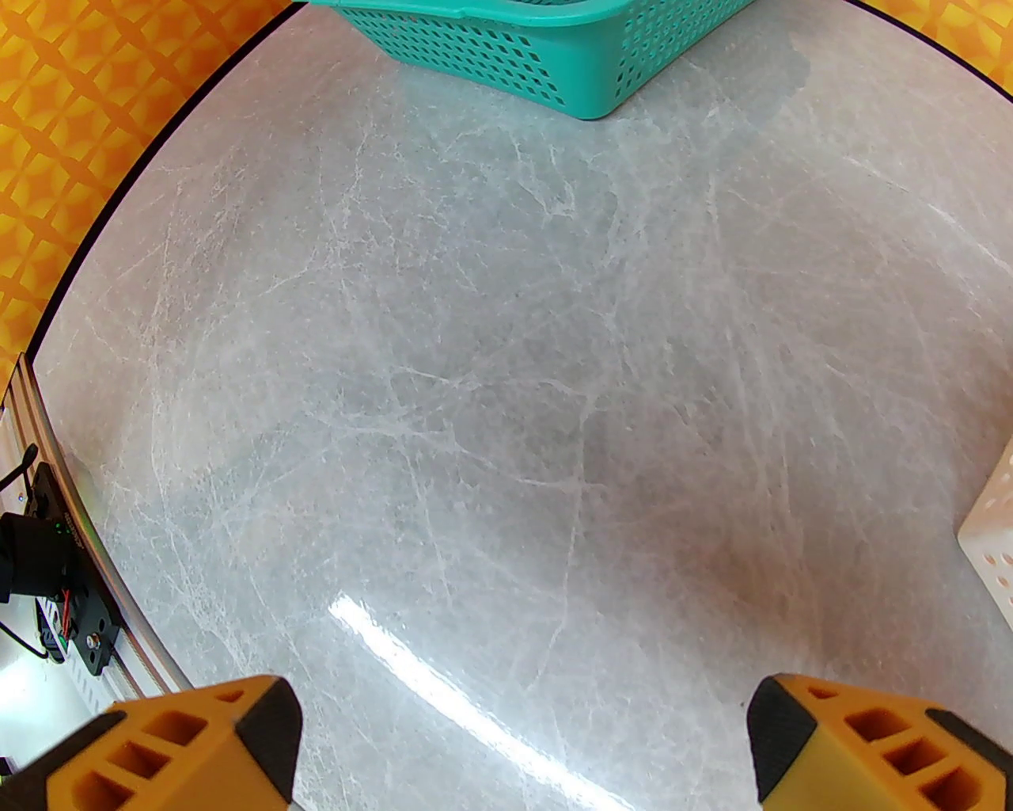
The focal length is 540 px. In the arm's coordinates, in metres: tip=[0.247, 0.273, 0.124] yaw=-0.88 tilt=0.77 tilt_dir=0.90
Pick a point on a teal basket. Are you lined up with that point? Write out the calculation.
Teal basket: pixel (578, 57)
Spot straight below the gripper: (578, 636)
Error right in the image ≈ 0.022 m
Error up in the image ≈ 0.241 m
Image right, in the arm's axes = (cos(yaw), sin(yaw)) = (cos(-0.88), sin(-0.88)) = (0.637, -0.771)
Image up, in the arm's axes = (-sin(yaw), cos(yaw)) = (0.771, 0.637)
Move = error right × image right + error up × image up = 0.022 × (0.637, -0.771) + 0.241 × (0.771, 0.637) = (0.200, 0.137) m
Goal = tip + move = (0.247, 0.273) + (0.200, 0.137) = (0.447, 0.410) m
Distance to move = √(0.200² + 0.137²) = 0.242 m
Lined up (within 0.02 m)? 0.242 ≥ 0.02, so no
